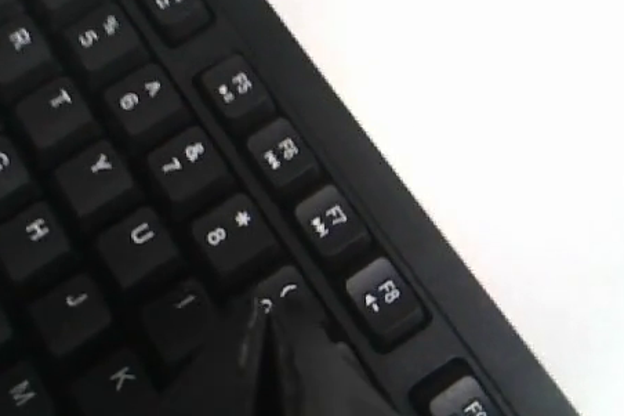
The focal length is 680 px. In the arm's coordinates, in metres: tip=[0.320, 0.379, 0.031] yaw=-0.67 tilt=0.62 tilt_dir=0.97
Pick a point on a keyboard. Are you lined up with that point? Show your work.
Keyboard: pixel (84, 149)
Going straight down, the gripper lands at: (266, 383)
Error right in the picture ≈ -0.042 m
Error up in the picture ≈ 0.051 m
Picture right, in the arm's axes = (cos(yaw), sin(yaw)) = (cos(-0.67), sin(-0.67)) = (0.784, -0.621)
Picture up, in the arm's axes = (-sin(yaw), cos(yaw)) = (0.621, 0.784)
Move = error right × picture right + error up × picture up = -0.042 × (0.784, -0.621) + 0.051 × (0.621, 0.784) = (-0.001, 0.066) m
Target = tip + move = (0.320, 0.379) + (-0.001, 0.066) = (0.319, 0.445) m
Length of the move = √((-0.001)² + 0.066²) = 0.066 m
Lined up (within 0.02 m)? 0.066 ≥ 0.02, so no
